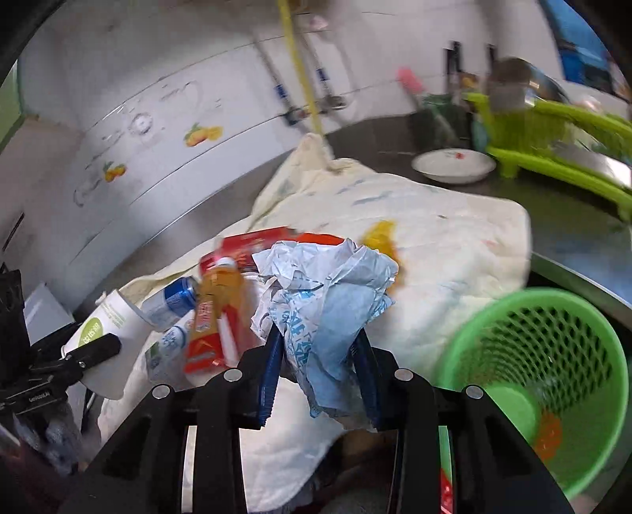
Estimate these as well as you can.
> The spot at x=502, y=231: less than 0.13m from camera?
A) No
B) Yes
A) No
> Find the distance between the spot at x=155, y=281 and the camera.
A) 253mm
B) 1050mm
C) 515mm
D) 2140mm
C) 515mm
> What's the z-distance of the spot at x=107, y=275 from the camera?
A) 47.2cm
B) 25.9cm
A) 47.2cm
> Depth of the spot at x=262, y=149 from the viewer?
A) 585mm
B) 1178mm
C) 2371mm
A) 585mm
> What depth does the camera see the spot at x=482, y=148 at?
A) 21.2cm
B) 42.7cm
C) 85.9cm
B) 42.7cm
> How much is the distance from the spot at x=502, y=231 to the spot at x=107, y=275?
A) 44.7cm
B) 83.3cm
B) 83.3cm
